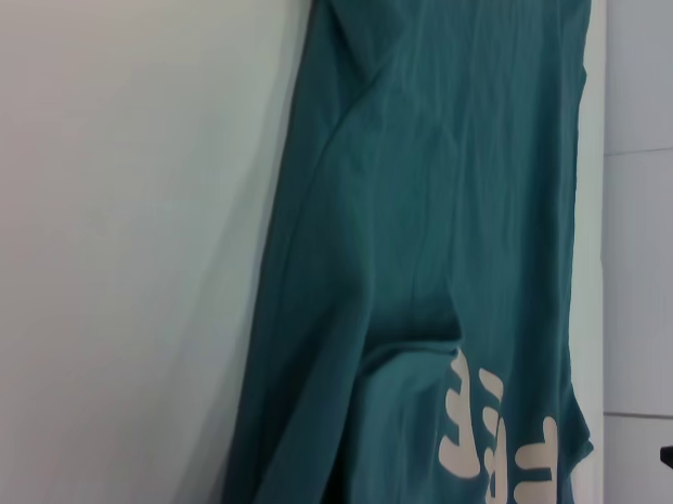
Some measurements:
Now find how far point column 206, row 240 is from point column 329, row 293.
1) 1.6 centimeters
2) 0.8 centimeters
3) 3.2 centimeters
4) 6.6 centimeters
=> 3) 3.2 centimeters
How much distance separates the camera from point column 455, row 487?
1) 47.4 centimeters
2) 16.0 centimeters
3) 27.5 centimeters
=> 3) 27.5 centimeters
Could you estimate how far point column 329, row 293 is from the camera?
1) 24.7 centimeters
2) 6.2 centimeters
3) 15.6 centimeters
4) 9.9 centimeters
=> 3) 15.6 centimeters
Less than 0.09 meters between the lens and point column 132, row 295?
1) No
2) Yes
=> 1) No
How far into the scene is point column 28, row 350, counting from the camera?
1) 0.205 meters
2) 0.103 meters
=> 2) 0.103 meters
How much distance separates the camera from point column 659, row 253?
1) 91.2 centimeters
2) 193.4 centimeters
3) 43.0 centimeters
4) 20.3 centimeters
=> 1) 91.2 centimeters
